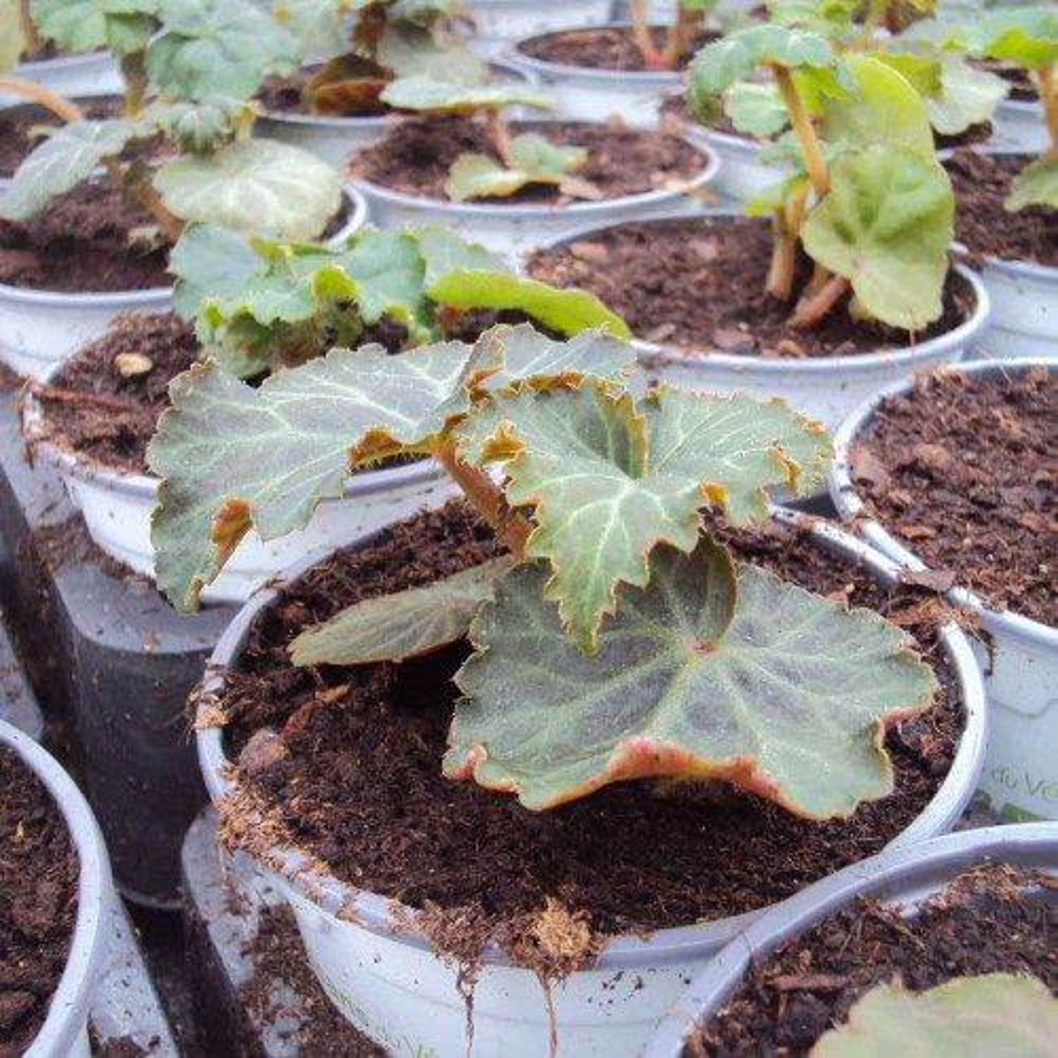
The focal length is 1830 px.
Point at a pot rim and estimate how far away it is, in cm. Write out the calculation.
Location: (616, 946)
Endpoints: (216, 800), (984, 743)
Size in the image = √((984 - 216)² + (800 - 743)²) = 770 px
True size ≈ 11.2 cm
Distance from the camera = focal length × true size / size in the image = 1830 × 11.2 / 770 = 26.6 cm
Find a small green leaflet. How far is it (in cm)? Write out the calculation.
Location: (686, 688)
Endpoints: (462, 688), (932, 688)
Size in the image = 932 - 462 = 470 px
True size ≈ 6.6 cm
Distance from the camera = focal length × true size / size in the image = 1830 × 6.6 / 470 = 25.7 cm
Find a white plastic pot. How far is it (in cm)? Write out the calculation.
Location: (805, 375)
Endpoints: (640, 358), (953, 362)
Size in the image = √((953 - 640)² + (362 - 358)²) = 313 px
True size ≈ 6.7 cm
Distance from the camera = focal length × true size / size in the image = 1830 × 6.7 / 313 = 39.2 cm
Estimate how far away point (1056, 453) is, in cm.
36.7
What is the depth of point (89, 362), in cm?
40.4
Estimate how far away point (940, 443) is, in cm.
36.7
